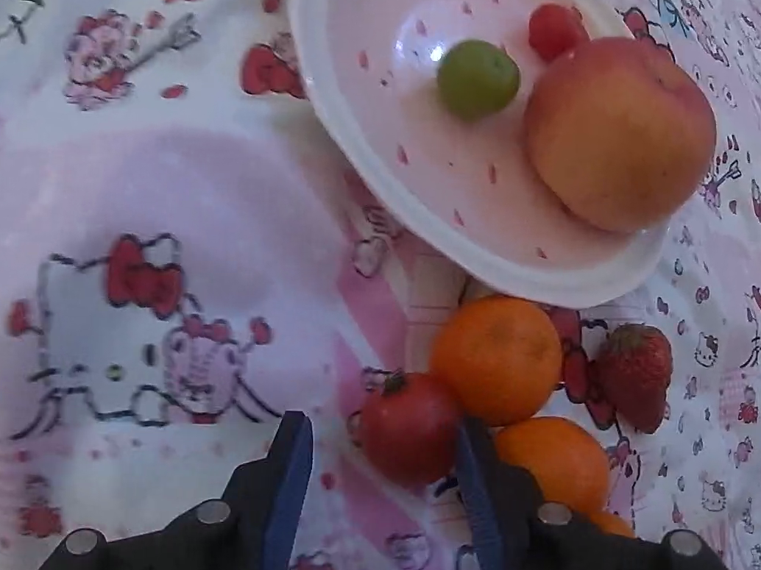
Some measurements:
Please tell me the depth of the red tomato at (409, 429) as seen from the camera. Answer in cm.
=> 11.9 cm, roughly.
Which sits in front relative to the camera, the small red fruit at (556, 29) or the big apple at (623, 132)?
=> Closer: the big apple
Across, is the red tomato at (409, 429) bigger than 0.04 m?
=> No
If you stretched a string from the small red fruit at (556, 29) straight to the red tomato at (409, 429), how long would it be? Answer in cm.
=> About 19.4 cm, straight-line.
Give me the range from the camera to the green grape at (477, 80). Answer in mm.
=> 147 mm, roughly.
